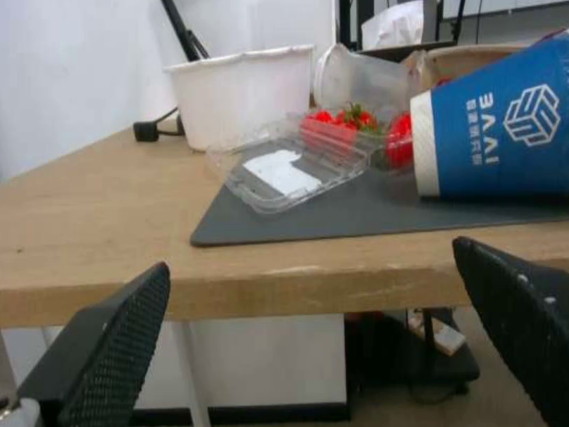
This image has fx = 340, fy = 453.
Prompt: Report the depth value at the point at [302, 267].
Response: 189 mm

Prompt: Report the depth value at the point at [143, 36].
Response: 787 mm

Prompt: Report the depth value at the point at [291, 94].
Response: 443 mm

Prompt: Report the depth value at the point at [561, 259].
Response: 171 mm

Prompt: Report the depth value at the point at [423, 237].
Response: 203 mm

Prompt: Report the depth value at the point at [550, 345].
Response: 76 mm

